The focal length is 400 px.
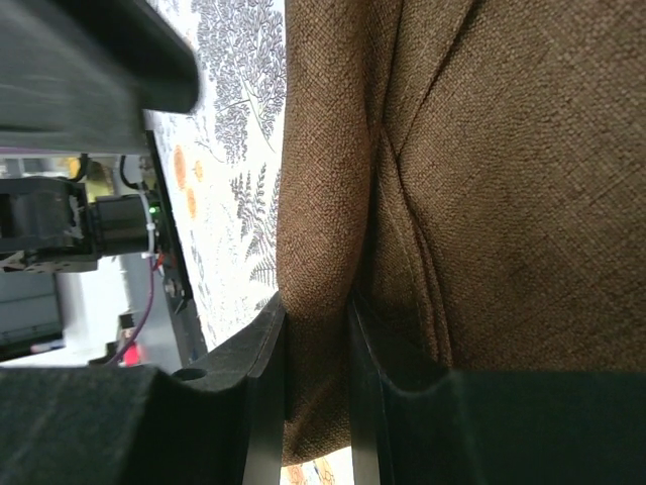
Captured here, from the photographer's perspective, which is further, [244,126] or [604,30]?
[244,126]

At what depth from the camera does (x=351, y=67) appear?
113 millimetres

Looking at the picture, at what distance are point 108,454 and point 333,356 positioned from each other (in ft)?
0.340

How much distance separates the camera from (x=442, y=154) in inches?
4.44

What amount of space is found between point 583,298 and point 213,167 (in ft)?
0.787

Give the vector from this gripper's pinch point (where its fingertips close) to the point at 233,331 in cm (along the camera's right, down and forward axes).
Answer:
(-6.3, 4.1, 13.3)

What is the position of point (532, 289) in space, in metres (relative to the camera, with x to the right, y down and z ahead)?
(0.051, 0.010, 0.095)

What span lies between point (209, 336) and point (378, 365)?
0.285m

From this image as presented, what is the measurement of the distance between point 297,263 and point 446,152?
0.054 meters

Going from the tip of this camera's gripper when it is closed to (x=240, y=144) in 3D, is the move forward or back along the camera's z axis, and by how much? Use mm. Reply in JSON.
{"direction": "forward", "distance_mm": 81}

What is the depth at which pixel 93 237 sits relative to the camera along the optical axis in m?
0.382

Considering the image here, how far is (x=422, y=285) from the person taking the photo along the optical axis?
0.394 feet

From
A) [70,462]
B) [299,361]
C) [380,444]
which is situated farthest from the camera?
[299,361]

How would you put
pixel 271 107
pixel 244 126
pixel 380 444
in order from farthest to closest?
pixel 244 126 → pixel 271 107 → pixel 380 444

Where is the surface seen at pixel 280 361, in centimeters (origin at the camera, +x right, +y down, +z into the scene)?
(-1.1, 2.9, 10.2)

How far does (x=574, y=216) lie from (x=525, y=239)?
0.49 inches

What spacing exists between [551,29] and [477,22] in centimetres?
2.0

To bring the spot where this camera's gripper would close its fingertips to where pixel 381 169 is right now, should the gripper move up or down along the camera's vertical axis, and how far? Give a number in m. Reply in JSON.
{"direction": "up", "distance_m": 0.045}

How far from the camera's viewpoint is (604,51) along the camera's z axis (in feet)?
0.253

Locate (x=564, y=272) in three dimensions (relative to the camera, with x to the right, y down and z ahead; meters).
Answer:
(0.054, 0.006, 0.088)

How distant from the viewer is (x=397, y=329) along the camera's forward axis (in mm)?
132

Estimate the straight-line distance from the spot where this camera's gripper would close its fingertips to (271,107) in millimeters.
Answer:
102

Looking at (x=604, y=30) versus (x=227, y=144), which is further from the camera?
(x=227, y=144)

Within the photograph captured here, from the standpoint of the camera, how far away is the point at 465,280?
112 mm

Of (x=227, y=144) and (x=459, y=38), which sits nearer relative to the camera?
(x=459, y=38)

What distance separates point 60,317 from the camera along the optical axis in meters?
2.348

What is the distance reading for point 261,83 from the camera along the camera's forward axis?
0.651 feet
